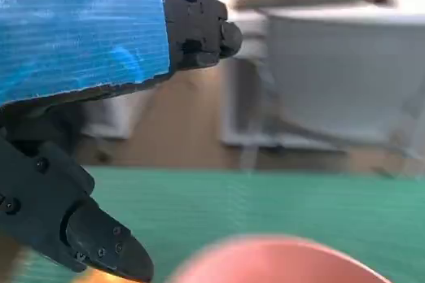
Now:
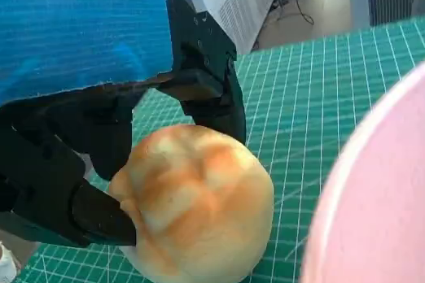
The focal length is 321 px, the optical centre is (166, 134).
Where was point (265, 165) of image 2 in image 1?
hidden
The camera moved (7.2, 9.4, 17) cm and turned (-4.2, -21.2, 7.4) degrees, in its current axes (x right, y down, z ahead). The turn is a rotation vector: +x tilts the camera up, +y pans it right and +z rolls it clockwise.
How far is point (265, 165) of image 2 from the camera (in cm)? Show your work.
Same point in image 1: hidden, so can't triangulate
Depth by eye: about 20.3 cm
